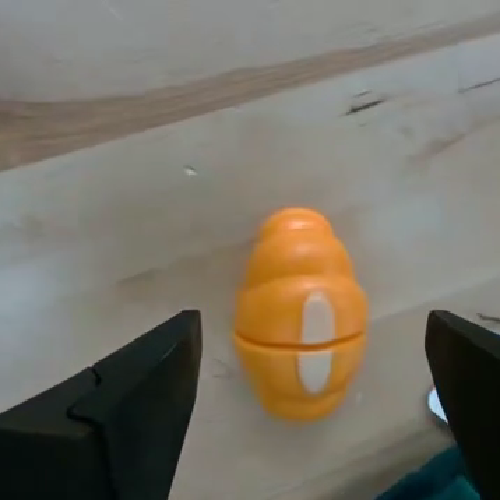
Which direction, left or right, would a camera pan that heads toward the dark green cloth at (436, 482)?

right

The dark green cloth at (436, 482) would end up on which side, left or right, if the picture were turned through 180°?

left

